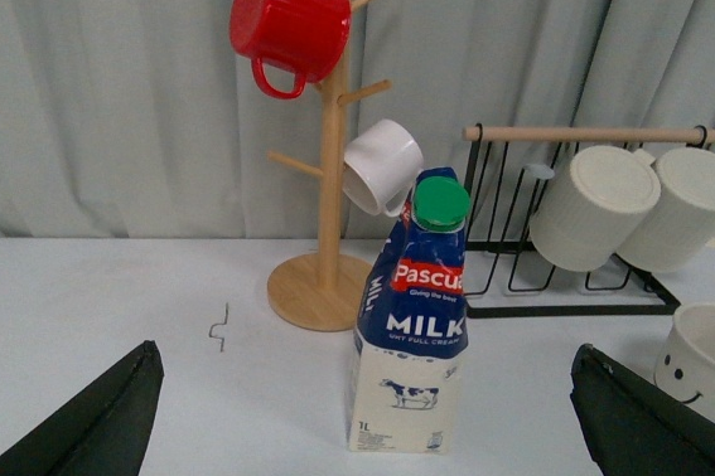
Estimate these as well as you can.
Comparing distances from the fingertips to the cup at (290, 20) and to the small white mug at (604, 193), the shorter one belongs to the cup.
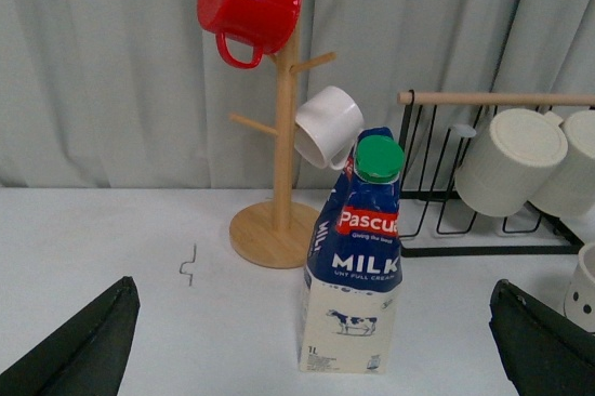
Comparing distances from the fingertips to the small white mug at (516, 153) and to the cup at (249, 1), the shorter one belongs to the cup.
